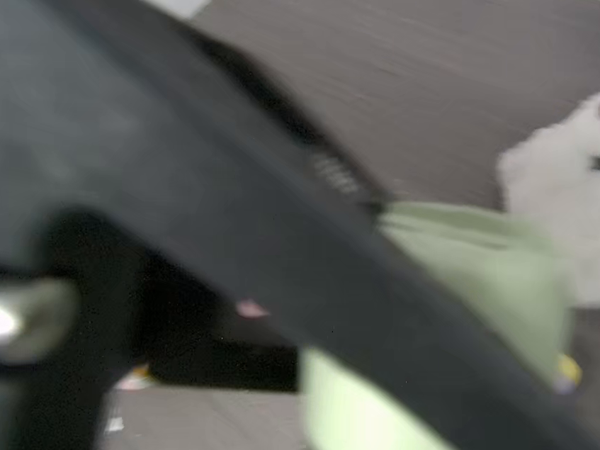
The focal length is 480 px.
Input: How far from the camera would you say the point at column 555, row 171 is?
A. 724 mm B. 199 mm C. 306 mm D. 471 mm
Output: C
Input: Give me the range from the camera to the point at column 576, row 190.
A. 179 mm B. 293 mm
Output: B
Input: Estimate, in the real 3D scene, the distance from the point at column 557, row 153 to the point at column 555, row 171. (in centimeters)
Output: 1.2 cm.
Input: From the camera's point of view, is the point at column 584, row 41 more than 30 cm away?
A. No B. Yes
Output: B
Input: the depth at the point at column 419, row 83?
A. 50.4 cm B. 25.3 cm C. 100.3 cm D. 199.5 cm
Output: A
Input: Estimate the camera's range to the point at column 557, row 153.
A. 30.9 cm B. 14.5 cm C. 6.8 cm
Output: A
